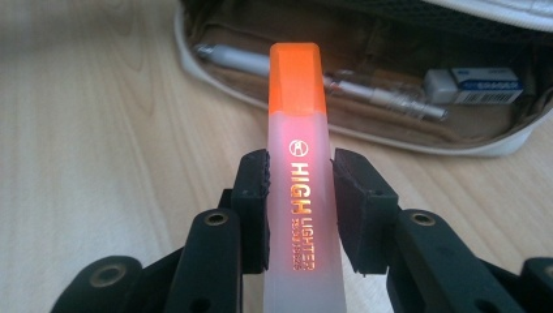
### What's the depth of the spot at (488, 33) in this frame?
5.6 inches.

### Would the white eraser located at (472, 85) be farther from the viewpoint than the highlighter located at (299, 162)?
Yes.

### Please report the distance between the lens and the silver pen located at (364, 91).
6.3 inches.

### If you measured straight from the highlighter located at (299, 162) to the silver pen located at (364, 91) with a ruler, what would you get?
3.7 inches.

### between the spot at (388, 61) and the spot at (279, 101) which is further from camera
The spot at (388, 61).

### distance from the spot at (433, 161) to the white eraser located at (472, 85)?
1.8 inches.

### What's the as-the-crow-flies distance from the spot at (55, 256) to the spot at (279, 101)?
5.2 inches.

